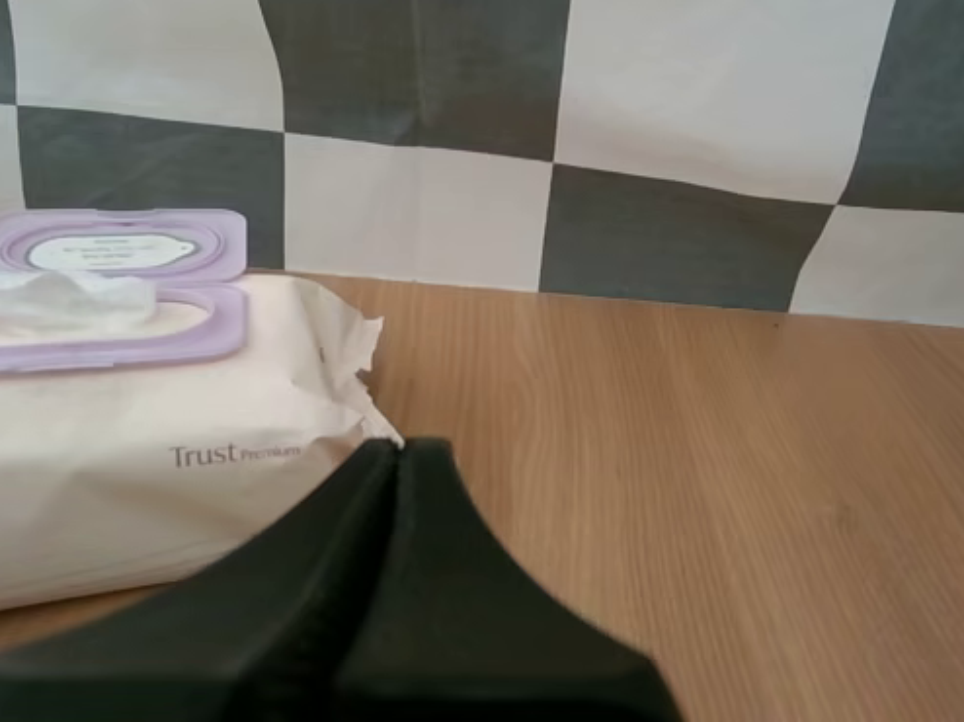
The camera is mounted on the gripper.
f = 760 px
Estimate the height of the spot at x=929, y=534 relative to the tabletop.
Approx. 0.0 inches
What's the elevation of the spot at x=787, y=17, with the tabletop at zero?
Approx. 7.0 inches
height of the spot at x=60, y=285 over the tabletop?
Approx. 3.5 inches
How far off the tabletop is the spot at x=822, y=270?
Approx. 1.3 inches
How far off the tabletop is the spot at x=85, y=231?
Approx. 2.7 inches
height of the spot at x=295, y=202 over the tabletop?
Approx. 1.7 inches
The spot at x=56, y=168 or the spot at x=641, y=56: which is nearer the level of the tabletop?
The spot at x=56, y=168
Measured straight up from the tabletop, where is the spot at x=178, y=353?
Approx. 3.1 inches
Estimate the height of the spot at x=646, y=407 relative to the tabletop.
Approx. 0.0 inches
